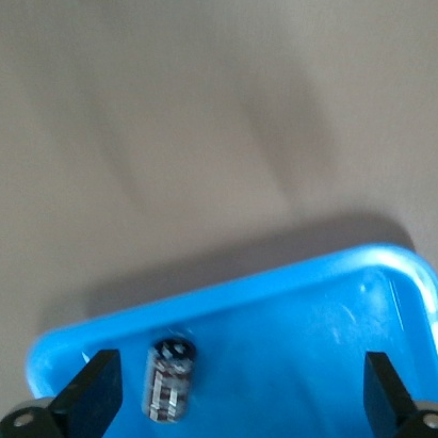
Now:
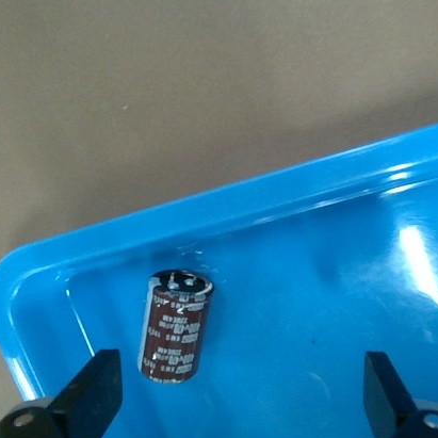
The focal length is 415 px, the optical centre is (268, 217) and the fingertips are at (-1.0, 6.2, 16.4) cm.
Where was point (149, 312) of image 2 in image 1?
[149, 373]
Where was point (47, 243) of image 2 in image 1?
[68, 328]
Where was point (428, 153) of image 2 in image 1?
[342, 267]
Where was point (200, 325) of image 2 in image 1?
[188, 382]
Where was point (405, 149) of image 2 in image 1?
[323, 269]
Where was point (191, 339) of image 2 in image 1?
[182, 392]
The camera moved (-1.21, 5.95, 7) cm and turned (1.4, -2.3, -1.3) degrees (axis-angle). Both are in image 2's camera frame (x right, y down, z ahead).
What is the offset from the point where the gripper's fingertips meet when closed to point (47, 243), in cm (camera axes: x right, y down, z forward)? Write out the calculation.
Same point in image 1: (68, 328)
Lens distortion: small
Corrected for the turn = (68, 328) rotated by (-1.4, 2.3, 1.3) degrees = (84, 332)
Shift in y = 332 - 243 = 89 px
Pixels from centre = 332 - 217 = 115 px
Depth = (focal length * move down - pixels from centre * move ahead) / shift = (415 * 5.95 - 115 * 7) / 89 = (2469.25 - 805) / 89 = 1664.25 / 89 = 18.7 cm
Right of the camera = (x - centre x) * depth / focal length = (47 - 268) * 18.7 / 415 = -10.0 cm
Down from the camera = (y - centre y) * depth / focal length = (243 - 217) * 18.7 / 415 = 1.2 cm
Offset = (right, down, depth) - fingertips = (-10.0, 1.2, 18.7) - (-1.0, 6.2, 16.4) = (-9.0, -5.0, 2.3) cm
If I closed now, would that point be between the fingertips? no
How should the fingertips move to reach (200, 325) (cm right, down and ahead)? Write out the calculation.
Same point in image 1: (188, 382)
Lens distortion: small
Corrected for the turn = (188, 382) rotated by (-1.4, 2.3, 1.3) degrees = (201, 391)
Shift in y = 391 - 325 = 66 px
Pixels from centre = 391 - 217 = 174 px
Depth = (focal length * move down - pixels from centre * move ahead) / shift = (415 * 5.95 - 174 * 7) / 66 = (2469.25 - 1218) / 66 = 1251.25 / 66 = 19.0 cm
Right of the camera = (x - centre x) * depth / focal length = (200 - 268) * 19.0 / 415 = -3.1 cm
Down from the camera = (y - centre y) * depth / focal length = (325 - 217) * 19.0 / 415 = 4.9 cm
Offset = (right, down, depth) - fingertips = (-3.1, 4.9, 19.0) - (-1.0, 6.2, 16.4) = (-2.1, -1.3, 2.6) cm
If I closed now, would that point be between the fingertips? no
